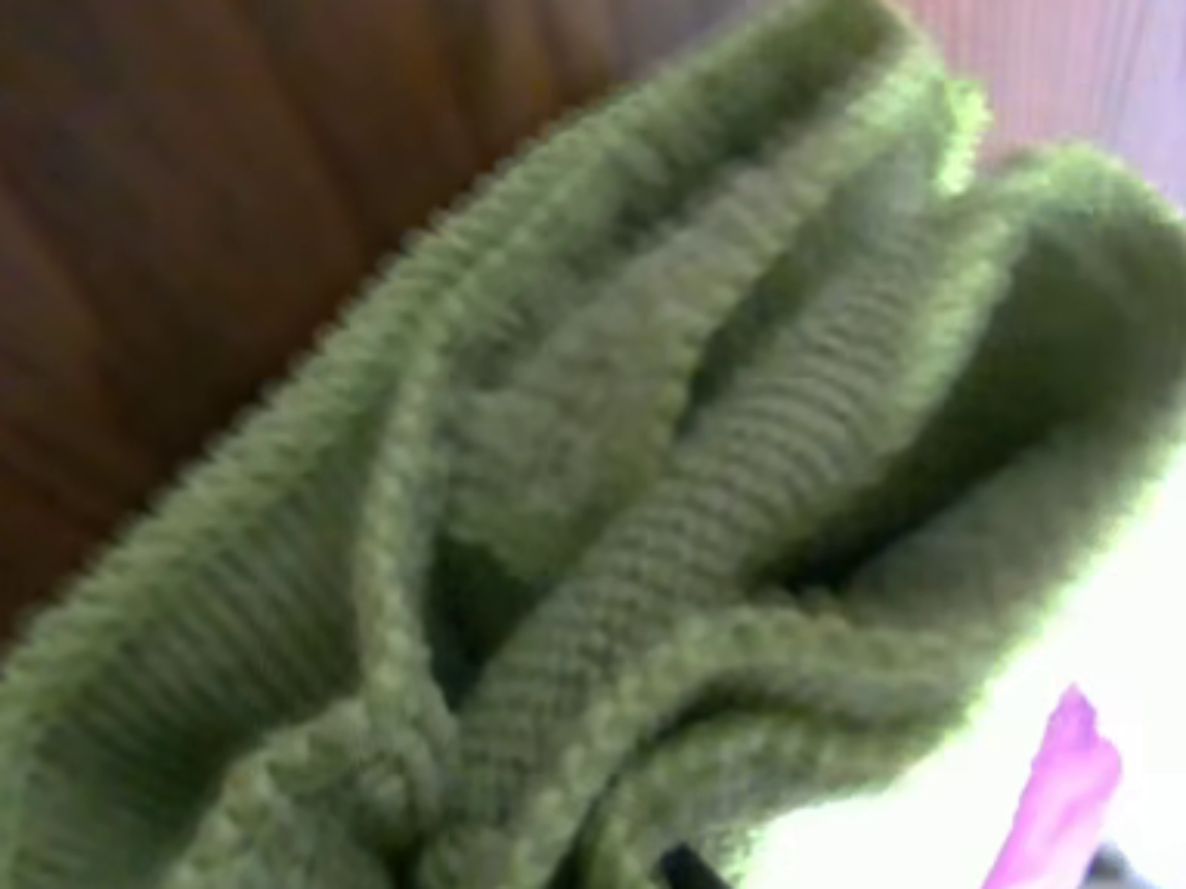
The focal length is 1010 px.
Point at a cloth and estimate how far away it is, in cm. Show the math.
Pixel: (692, 466)
Edges: (272, 393), (893, 773)
Size in pixels = sqrt((893 - 272)^2 + (773 - 393)^2) = 728 px
True size: about 5.5 cm
Depth = focal length * true size / size in pixels = 1010 * 5.5 / 728 = 7.6 cm
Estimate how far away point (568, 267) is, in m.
0.08
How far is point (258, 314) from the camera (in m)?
0.07
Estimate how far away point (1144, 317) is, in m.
0.08
